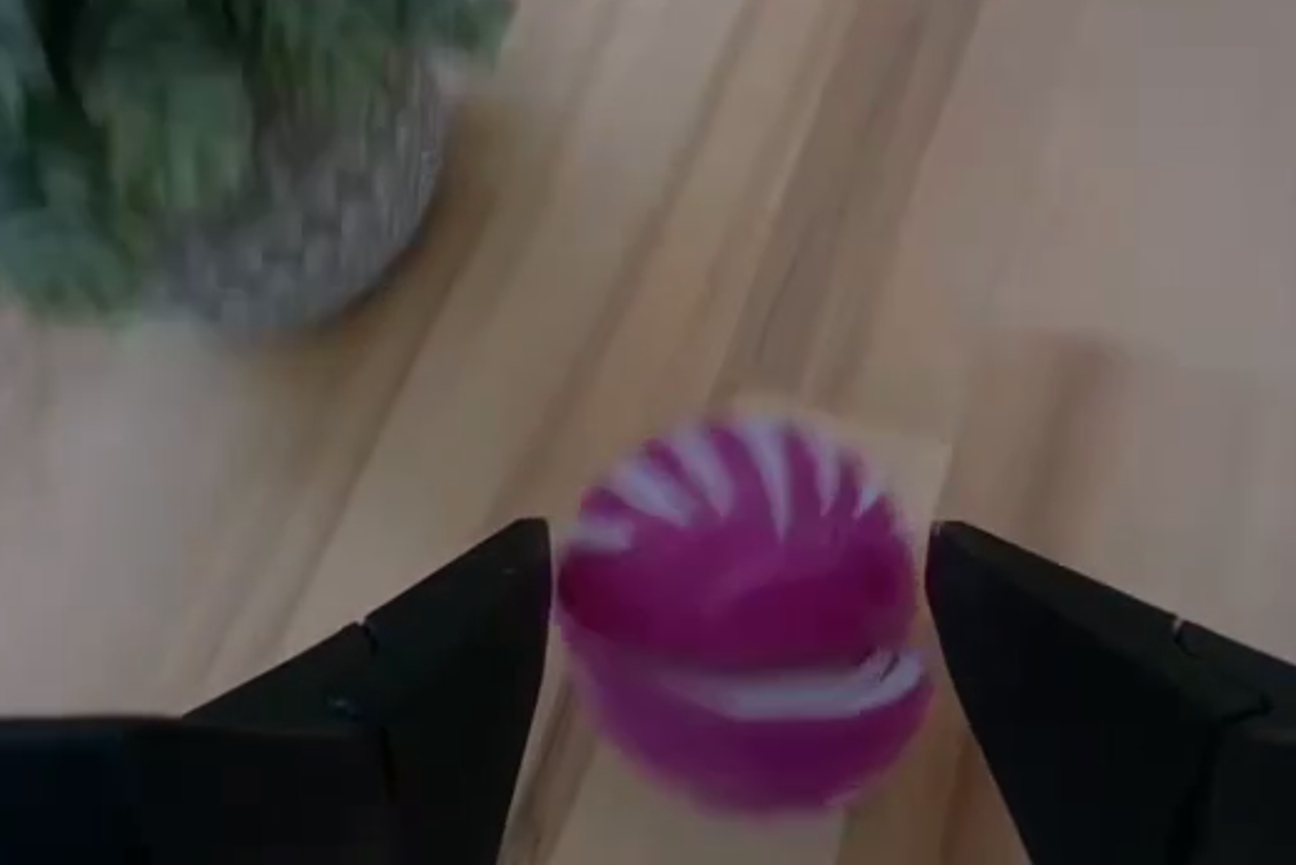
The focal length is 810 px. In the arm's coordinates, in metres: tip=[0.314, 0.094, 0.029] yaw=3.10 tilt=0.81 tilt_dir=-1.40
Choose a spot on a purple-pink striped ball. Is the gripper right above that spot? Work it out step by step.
Purple-pink striped ball: at (741, 611)
Going straight down, the gripper lands at: (740, 564)
Error right in the picture ~ 0.001 m
Error up in the picture ~ -0.008 m
Picture right, in the arm's axes = (cos(yaw), sin(yaw)) = (cos(3.10), sin(3.10)) = (-0.999, 0.042)
Picture up, in the arm's axes = (-sin(yaw), cos(yaw)) = (-0.042, -0.999)
Move = error right * picture right + error up * picture up = 0.001 * (-0.999, 0.042) + (-0.008) * (-0.042, -0.999) = (-0.001, 0.008) m
New position = tip + move = (0.314, 0.094) + (-0.001, 0.008) = (0.313, 0.102) m
Length of the move = sqrt((-0.001)**2 + 0.008**2) = 0.008 m
Lined up (within 0.02 m)? 0.008 < 0.02, so yes
